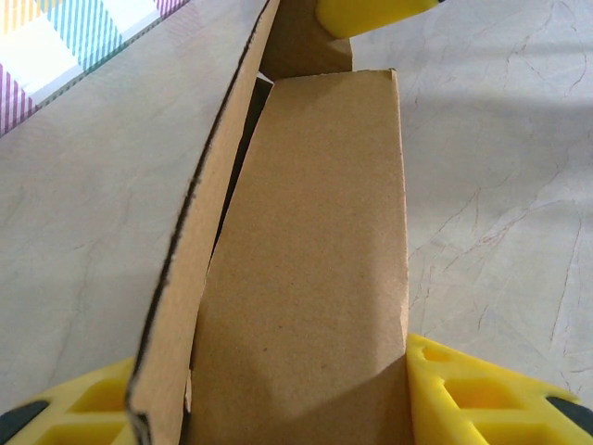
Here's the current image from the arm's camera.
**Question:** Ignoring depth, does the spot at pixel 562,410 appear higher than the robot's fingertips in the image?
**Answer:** no

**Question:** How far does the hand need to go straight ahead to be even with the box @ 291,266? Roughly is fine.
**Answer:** 6 mm

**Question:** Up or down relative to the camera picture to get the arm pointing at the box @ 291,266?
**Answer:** up

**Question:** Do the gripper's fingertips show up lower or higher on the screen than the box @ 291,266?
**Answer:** lower

